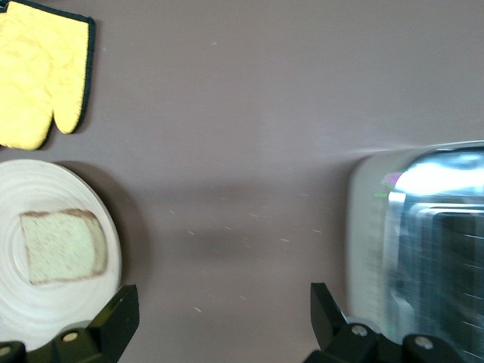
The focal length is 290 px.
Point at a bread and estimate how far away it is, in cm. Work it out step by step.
Pixel: (64, 240)
Edges: (61, 210), (68, 281)
Size in pixels = √((68 − 61)² + (281 − 210)²) = 71 px
Actual size ≈ 11.7 cm
Distance = focal length × actual size ÷ size in pixels = 290 × 11.7 ÷ 71 = 47.8 cm
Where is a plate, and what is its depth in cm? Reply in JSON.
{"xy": [35, 313], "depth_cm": 49.1}
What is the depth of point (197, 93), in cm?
43.4
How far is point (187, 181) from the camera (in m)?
0.44
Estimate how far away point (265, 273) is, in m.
0.43
